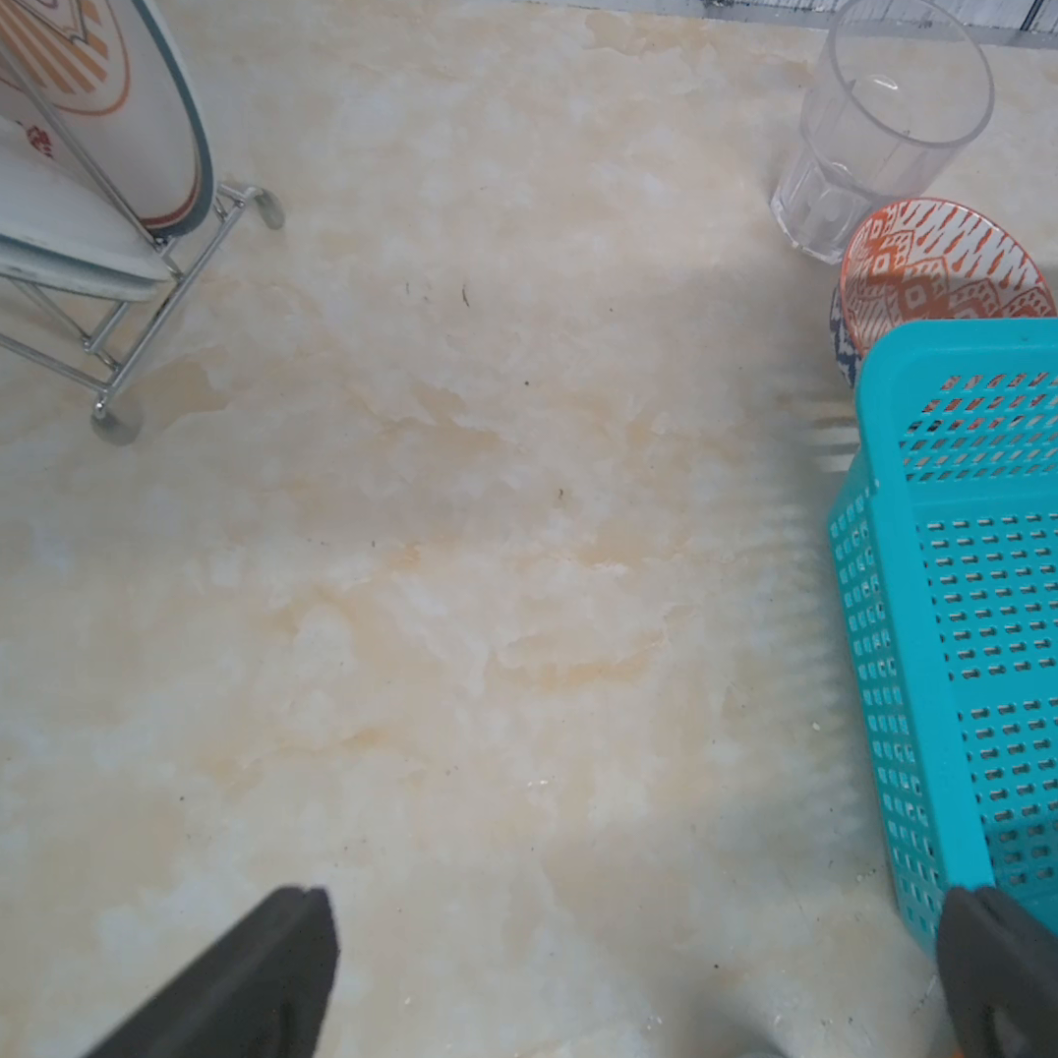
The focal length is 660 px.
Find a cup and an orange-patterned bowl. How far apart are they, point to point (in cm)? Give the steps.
Cup: pixel (872, 142), depth ≈ 29.6 cm
Orange-patterned bowl: pixel (931, 261), depth ≈ 33.6 cm
Gap in the image plane ≈ 5.7 cm
Depth gap = 33.6 - 29.6 = 4.0 cm
Distance = √(gap in the image plane² + depth gap²) = √(5.7² + 4.0²) = 7.0 cm
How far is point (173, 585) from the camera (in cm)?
26.9
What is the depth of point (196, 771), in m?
0.255
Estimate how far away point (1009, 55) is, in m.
0.451
